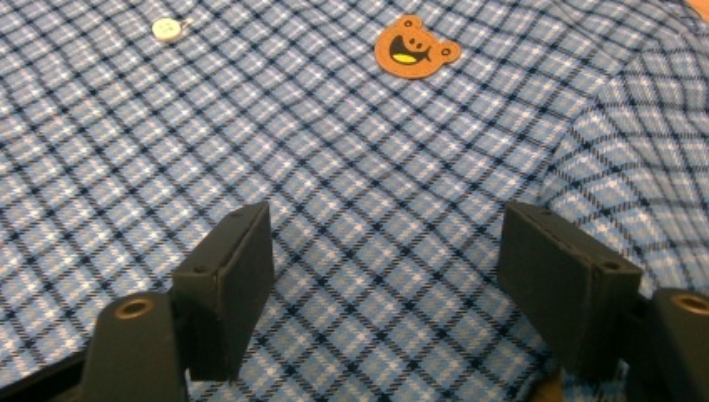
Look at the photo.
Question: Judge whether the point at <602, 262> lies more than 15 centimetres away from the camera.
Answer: no

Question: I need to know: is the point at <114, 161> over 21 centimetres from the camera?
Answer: no

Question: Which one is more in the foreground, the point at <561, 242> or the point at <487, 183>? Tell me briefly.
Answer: the point at <561, 242>

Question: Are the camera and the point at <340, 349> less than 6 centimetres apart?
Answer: no

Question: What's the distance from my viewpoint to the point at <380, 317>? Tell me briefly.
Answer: 10.2 centimetres or so.

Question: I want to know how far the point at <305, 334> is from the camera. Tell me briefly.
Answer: Maybe 10.0 centimetres.

